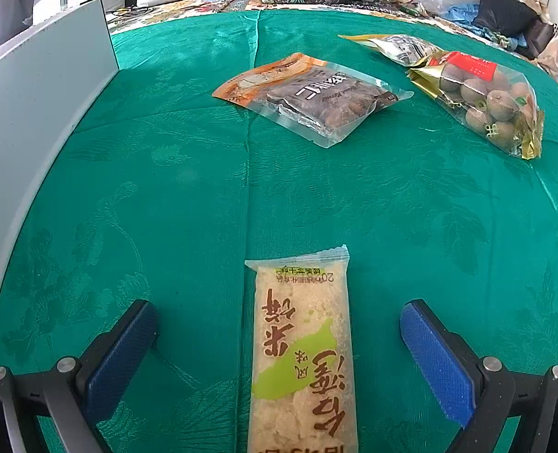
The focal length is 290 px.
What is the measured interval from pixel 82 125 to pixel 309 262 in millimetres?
228

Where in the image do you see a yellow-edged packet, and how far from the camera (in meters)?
(399, 48), 0.239 meters

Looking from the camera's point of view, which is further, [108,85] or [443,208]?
[108,85]

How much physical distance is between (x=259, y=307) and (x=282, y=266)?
2.1 centimetres

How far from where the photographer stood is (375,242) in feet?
0.435

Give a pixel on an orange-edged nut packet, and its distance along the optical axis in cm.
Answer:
[311, 96], 17.8 cm

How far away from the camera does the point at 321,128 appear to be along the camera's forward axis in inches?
6.54

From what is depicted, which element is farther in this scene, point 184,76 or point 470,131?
point 184,76

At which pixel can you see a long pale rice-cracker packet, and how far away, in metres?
(302, 375), 0.090 metres

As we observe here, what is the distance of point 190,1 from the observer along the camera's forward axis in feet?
2.597

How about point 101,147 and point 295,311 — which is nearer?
point 295,311

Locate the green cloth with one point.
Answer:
(181, 189)

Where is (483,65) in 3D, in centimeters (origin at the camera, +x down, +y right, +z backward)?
(-13.6, 17.4, -16.8)

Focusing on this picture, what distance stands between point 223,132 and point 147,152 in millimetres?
53

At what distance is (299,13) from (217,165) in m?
0.386

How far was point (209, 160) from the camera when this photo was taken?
16.5 cm

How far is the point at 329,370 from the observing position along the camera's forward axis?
9.1 centimetres

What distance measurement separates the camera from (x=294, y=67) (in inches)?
8.73

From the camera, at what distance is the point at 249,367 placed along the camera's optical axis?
3.99 inches

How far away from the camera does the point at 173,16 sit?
0.645 m

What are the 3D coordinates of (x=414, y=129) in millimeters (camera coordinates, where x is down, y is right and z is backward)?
(-72, 101, -187)
